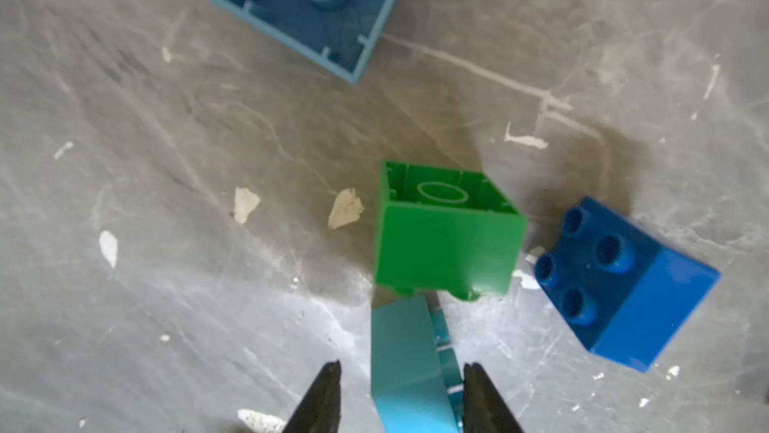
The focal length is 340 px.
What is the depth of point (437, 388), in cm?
8.7
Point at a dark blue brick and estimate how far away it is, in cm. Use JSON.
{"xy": [622, 280], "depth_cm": 8.4}
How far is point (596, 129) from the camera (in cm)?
10.1
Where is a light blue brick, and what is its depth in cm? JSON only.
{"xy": [413, 390], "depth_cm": 8.6}
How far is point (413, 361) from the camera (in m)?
0.091
